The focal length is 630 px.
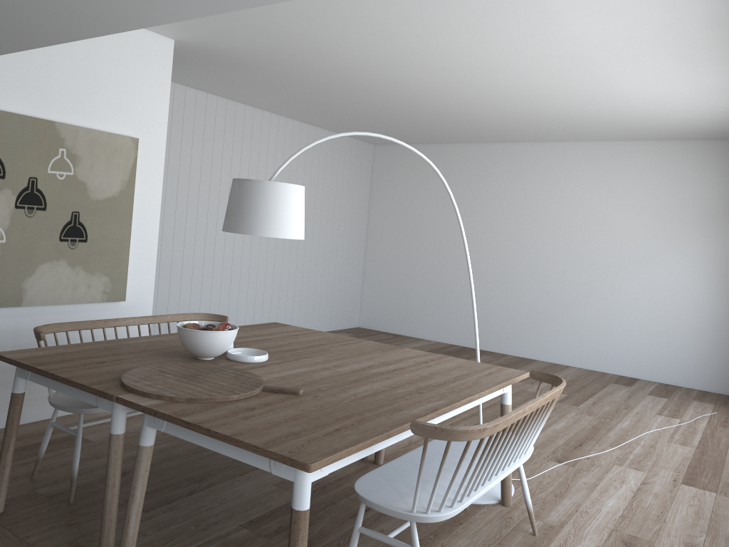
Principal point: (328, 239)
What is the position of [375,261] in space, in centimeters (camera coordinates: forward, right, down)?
(965, 73, 34)

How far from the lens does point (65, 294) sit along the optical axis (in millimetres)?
4302

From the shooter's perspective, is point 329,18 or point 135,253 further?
point 135,253

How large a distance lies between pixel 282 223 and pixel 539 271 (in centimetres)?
580

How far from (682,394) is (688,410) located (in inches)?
31.9

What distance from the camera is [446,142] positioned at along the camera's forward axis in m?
8.93

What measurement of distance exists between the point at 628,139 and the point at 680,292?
190 centimetres

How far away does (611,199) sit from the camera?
7739 millimetres

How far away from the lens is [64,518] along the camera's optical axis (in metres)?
2.95

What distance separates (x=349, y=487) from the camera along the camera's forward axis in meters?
3.58

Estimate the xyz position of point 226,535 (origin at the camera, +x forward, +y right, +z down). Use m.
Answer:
(2.91, -0.47, 1.37)

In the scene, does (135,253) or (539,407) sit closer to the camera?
(539,407)

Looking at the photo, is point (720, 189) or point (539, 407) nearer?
point (539, 407)

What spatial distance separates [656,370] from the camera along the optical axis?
24.2 feet

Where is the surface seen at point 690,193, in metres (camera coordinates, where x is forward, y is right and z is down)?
(7.25, 4.18, -0.53)

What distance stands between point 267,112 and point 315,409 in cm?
574

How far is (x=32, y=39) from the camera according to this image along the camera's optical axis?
267 cm

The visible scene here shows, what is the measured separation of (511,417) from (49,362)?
2.00 meters

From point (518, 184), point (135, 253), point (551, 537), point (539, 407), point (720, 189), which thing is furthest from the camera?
point (518, 184)

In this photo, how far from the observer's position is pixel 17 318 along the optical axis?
13.4ft

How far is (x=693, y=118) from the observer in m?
6.20

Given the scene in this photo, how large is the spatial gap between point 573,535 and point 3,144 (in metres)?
3.93

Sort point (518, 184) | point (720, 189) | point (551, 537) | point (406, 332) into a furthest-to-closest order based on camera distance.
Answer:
1. point (406, 332)
2. point (518, 184)
3. point (720, 189)
4. point (551, 537)
